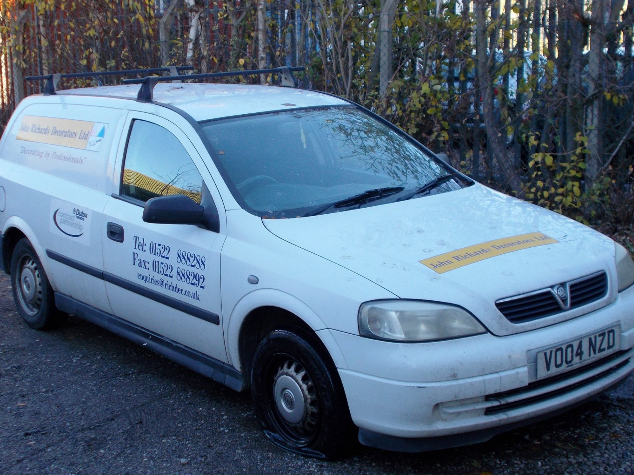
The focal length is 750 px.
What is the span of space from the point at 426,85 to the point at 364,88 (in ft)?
3.56

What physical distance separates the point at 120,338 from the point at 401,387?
2.87 metres

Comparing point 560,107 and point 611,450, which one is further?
point 560,107

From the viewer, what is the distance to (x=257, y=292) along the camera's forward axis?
11.2 ft

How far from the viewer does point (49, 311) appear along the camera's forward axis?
517 cm

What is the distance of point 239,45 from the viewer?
9.56m

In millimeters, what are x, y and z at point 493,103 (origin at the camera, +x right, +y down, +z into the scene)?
(1748, -1332, 7397)

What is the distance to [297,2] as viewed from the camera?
8649mm

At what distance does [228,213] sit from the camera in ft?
12.0

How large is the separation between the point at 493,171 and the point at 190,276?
4657 millimetres

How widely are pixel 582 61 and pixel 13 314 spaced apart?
17.9 feet

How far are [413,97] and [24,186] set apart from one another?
12.6 ft

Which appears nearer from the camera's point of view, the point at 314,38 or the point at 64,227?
the point at 64,227

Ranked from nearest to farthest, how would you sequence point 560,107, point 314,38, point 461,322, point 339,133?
point 461,322 → point 339,133 → point 560,107 → point 314,38

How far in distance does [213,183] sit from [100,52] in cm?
841

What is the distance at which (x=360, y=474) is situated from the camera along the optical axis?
325 centimetres

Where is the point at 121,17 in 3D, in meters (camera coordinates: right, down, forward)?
(-2.88, -3.25, 10.99)

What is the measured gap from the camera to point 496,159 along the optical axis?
7451mm

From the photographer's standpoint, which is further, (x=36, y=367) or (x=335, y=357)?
(x=36, y=367)

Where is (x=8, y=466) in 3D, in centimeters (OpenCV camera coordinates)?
(-144, 107, 349)

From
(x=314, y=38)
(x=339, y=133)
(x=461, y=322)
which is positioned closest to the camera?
(x=461, y=322)

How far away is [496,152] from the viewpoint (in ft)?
24.4

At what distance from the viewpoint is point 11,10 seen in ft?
38.8
